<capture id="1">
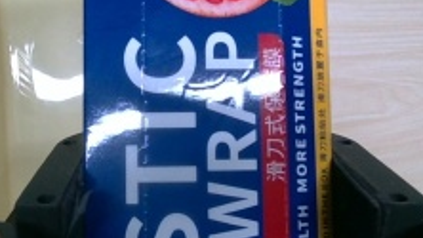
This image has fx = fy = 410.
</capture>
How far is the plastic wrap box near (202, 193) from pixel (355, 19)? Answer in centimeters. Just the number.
39.0
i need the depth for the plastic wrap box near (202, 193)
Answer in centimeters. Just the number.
8.4
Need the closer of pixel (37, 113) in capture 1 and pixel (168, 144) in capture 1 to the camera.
pixel (168, 144) in capture 1
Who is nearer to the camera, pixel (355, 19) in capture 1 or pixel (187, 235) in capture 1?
pixel (187, 235) in capture 1
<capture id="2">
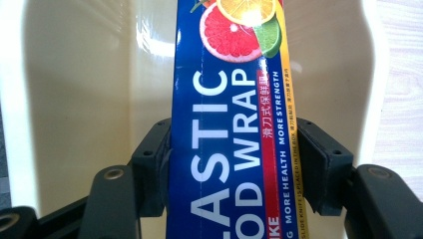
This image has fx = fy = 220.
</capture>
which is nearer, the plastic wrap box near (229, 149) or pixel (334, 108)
plastic wrap box near (229, 149)
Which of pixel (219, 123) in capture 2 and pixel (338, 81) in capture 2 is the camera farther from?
pixel (338, 81) in capture 2
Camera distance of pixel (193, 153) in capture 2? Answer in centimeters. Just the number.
8.3
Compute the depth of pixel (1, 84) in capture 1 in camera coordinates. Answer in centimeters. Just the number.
32.5
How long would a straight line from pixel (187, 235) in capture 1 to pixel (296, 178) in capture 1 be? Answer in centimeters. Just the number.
2.5
